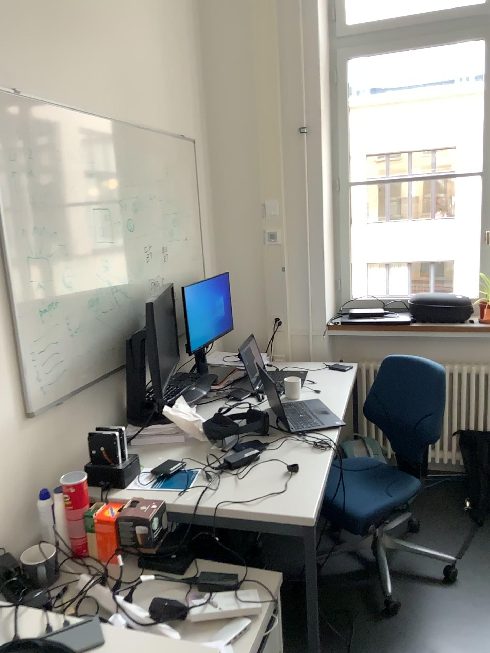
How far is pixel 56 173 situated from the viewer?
1.84 metres

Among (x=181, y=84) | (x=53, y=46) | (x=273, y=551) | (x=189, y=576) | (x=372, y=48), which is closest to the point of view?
(x=189, y=576)

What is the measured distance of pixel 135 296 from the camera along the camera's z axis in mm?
2373

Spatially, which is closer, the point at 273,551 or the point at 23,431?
the point at 23,431

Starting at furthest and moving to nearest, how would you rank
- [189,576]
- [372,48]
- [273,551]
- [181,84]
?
1. [372,48]
2. [181,84]
3. [273,551]
4. [189,576]

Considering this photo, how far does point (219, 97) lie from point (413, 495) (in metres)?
2.36

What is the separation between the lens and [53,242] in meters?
1.83

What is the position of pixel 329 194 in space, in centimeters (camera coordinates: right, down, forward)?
(51, -74, 321)

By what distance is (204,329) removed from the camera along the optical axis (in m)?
3.08

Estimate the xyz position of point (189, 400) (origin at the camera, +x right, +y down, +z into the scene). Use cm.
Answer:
(-25, 36, 242)

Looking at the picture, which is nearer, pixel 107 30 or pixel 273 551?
pixel 107 30

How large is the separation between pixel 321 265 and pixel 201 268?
69cm

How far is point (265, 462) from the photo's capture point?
189 centimetres

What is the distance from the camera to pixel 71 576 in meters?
1.54

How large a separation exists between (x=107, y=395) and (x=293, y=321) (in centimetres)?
136

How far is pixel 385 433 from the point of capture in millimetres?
2600

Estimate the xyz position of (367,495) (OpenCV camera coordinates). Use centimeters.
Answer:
(52, 74, 228)

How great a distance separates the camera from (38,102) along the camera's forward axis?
1.77 meters

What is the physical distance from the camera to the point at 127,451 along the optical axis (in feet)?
6.41

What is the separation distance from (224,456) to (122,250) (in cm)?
95

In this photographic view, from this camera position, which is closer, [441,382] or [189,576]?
[189,576]

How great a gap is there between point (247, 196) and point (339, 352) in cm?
109

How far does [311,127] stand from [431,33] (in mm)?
838
